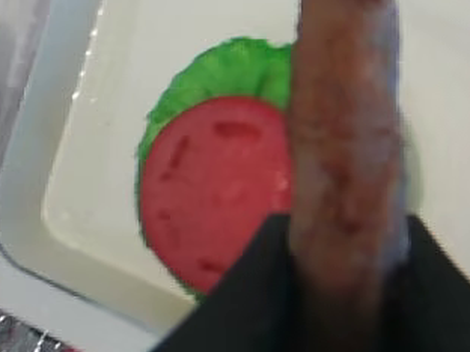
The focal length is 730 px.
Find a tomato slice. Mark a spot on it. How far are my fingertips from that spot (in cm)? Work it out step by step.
Where the fingertips would meet: at (340, 262), depth ≈ 12.2 cm
Tomato slice: at (216, 173), depth ≈ 30.8 cm
Forward = object depth - fingertip depth = 30.8 - 12.2 = 18.6 cm
Right of the fingertips ≈ -5.3 cm
Down from the fingertips ≈ 0.1 cm
Straight-line distance = √(forward² + right² + down²) = √(18.6² + (-5.3)² + 0.1²) = 19.3 cm
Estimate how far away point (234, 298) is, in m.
0.090
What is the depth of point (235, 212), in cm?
30.3
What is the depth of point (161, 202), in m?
0.315
